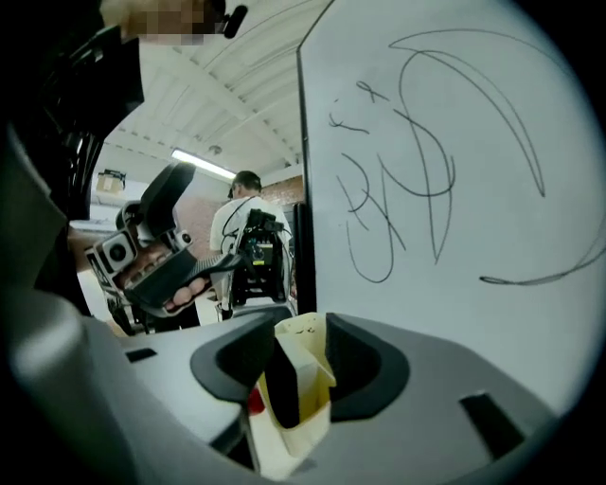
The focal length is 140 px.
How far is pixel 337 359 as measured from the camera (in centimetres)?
7.8

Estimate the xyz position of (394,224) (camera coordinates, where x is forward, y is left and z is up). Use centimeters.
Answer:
(10.1, -7.4, 1.2)

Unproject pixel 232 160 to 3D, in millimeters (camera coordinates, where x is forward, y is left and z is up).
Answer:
(2617, 1450, 1677)

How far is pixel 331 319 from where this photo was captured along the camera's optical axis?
0.09 m

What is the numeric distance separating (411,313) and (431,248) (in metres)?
0.05

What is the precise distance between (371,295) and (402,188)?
9.6 cm

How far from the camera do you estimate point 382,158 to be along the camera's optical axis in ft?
0.34

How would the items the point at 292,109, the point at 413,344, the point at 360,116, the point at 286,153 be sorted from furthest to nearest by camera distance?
the point at 286,153 → the point at 292,109 → the point at 360,116 → the point at 413,344

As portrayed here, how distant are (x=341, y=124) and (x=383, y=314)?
0.697 ft

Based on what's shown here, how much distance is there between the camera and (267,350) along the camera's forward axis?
86mm

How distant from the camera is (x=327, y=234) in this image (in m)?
0.18

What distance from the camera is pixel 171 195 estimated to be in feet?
0.40

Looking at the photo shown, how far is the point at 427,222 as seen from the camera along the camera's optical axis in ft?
0.26

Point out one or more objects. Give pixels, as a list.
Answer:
- box [313, 373]
- dark eraser [280, 393]

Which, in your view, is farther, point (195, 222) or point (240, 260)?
point (195, 222)

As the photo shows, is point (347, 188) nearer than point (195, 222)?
Yes

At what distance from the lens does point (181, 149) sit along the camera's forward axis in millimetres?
1491

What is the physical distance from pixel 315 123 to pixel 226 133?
2.29m
